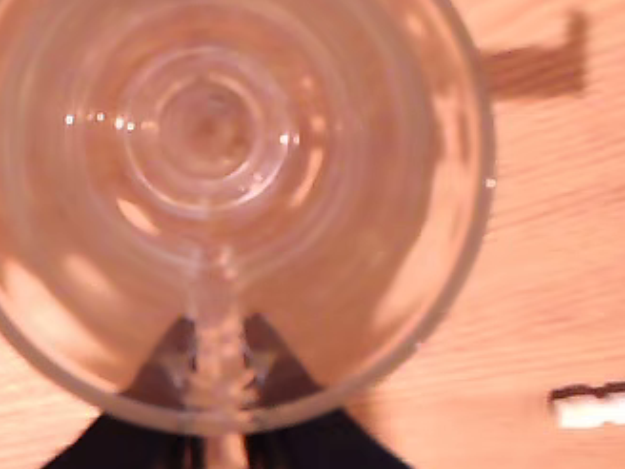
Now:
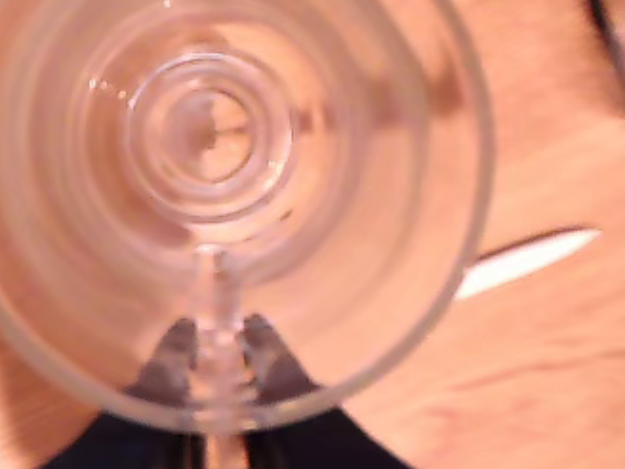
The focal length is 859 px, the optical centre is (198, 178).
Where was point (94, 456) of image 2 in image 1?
on the gripper
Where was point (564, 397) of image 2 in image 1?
out of view
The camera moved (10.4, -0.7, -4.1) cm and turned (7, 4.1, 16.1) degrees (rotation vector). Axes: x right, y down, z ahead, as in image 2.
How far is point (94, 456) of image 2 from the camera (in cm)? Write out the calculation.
Match in image 1: it moves with the camera, so can't triangulate
Depth ≈ 9.3 cm
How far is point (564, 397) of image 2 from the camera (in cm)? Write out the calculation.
Match in image 1: out of view, so can't triangulate
Depth ≈ 28.0 cm
